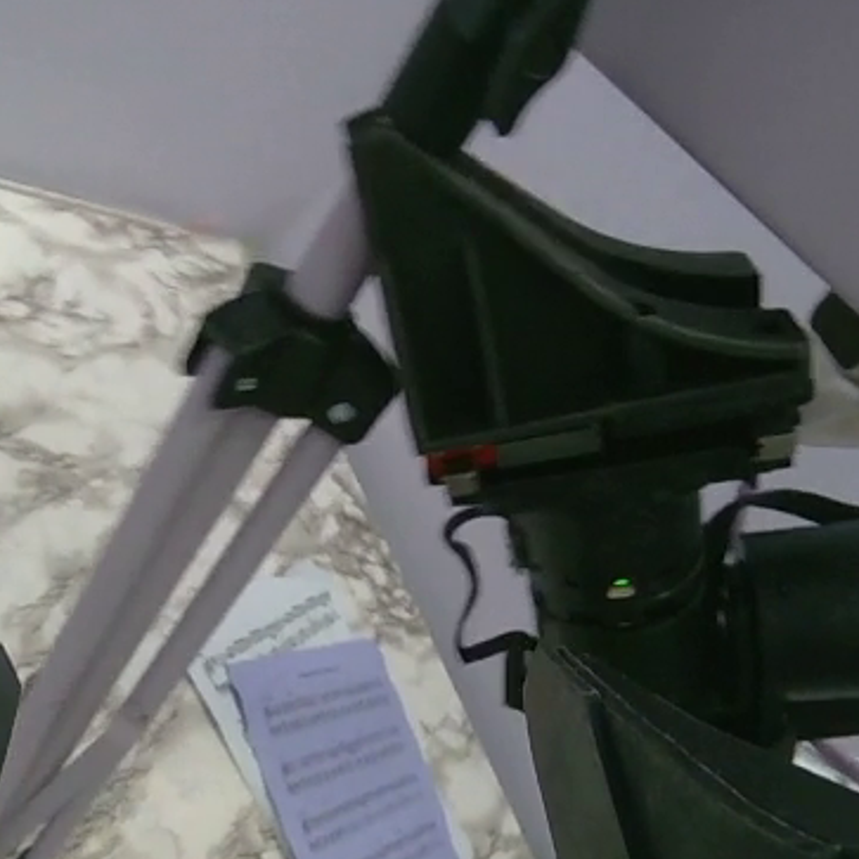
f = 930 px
Prompt: If you swept your eyes up from the bottom edge of the picture, which of the lilac tripod pole @ x=209, y=446 or the lilac tripod leg @ x=88, y=774 would you come to first?
Response: The lilac tripod leg

Prompt: If a curtain were drawn across the photo starting from the right edge, would the lilac tripod leg @ x=88, y=774 be hidden before the centre is?
Response: No

Prompt: To extend this photo's scene beyond the lilac tripod leg @ x=88, y=774, continuing away from the gripper, should I add canvas on the left or right edge?
Response: Left

